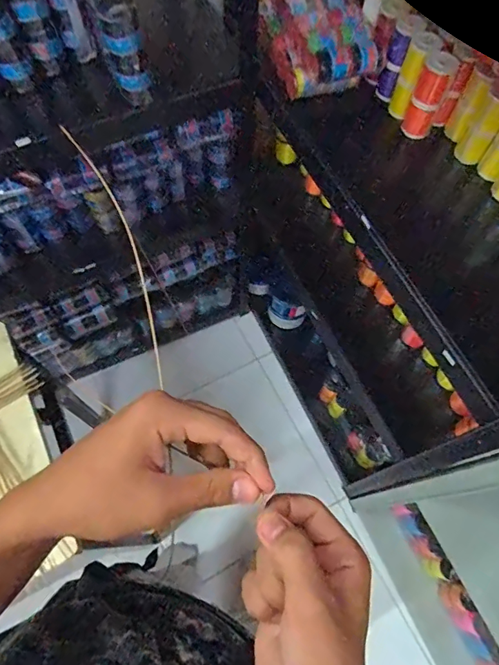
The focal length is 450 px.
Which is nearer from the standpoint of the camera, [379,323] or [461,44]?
[461,44]

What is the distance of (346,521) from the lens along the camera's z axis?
130.4cm

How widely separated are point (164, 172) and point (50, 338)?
52.8 cm

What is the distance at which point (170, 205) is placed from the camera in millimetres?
1019

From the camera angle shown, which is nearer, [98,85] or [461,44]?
[461,44]

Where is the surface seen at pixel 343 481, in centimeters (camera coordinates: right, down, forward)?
(27.6, 43.4, 130.5)

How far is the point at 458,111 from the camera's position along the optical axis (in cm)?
63.9

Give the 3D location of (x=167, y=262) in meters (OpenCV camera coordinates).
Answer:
(-0.213, -0.181, 1.158)

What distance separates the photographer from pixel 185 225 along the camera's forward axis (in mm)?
1104

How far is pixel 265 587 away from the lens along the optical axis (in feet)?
0.96

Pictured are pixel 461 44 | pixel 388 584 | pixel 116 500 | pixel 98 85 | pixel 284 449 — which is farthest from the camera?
pixel 284 449

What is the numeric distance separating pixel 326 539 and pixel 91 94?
0.81 m

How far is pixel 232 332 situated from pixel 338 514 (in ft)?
2.13

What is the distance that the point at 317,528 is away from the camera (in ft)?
0.97

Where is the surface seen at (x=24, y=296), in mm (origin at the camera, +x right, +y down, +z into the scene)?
(-518, -84, 1034)

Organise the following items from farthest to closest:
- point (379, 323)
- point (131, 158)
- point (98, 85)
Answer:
point (379, 323) > point (131, 158) > point (98, 85)

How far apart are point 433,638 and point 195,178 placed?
130.5 centimetres

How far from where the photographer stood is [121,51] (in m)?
0.61

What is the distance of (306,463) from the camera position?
1417 millimetres

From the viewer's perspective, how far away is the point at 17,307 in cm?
104.0

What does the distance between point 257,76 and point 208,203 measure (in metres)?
0.33

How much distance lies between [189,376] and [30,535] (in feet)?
4.20

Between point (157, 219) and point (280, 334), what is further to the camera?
point (280, 334)
